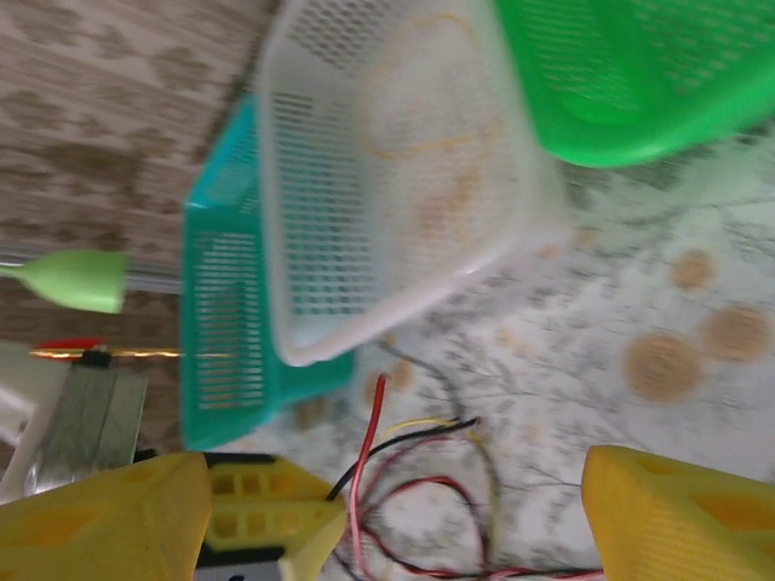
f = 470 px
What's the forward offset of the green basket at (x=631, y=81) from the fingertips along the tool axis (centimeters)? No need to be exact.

Still 23 cm.

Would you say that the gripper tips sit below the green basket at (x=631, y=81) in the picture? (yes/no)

Yes.

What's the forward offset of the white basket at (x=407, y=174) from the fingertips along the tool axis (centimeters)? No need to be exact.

Still 38 cm.

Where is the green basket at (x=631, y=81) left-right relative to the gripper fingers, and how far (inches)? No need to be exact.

Close to 6 in right.

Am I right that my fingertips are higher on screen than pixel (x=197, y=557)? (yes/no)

Yes.

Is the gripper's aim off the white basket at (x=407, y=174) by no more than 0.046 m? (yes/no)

Yes

